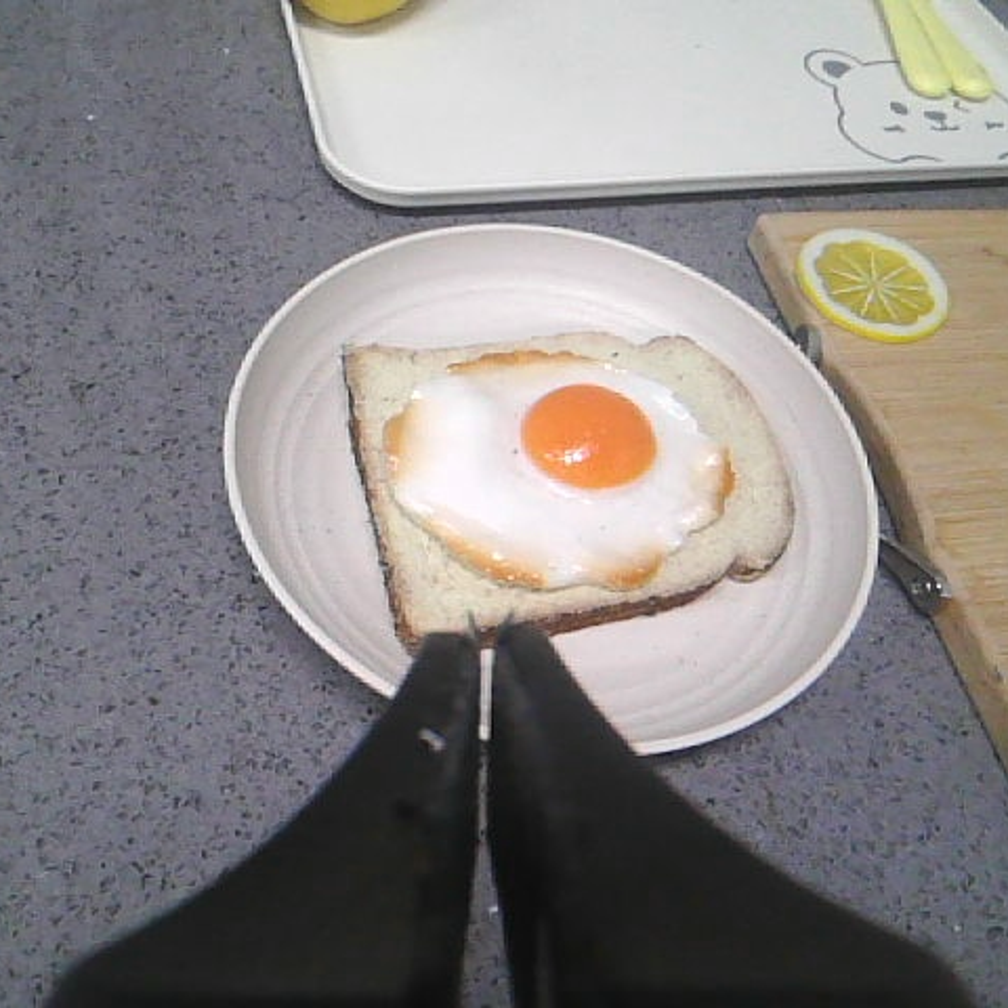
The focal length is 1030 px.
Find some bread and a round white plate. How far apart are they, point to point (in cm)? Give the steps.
Bread: pixel (435, 593), depth ≈ 28.5 cm
Round white plate: pixel (683, 677), depth ≈ 29.4 cm
Gap across the image ≈ 7.5 cm
Depth gap = 29.4 - 28.5 = 0.9 cm
Straight-line distance = √(gap across the image² + depth gap²) = √(7.5² + 0.9²) = 7.6 cm
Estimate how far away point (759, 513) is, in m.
0.319
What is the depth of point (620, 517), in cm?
30.2
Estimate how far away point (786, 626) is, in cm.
30.5
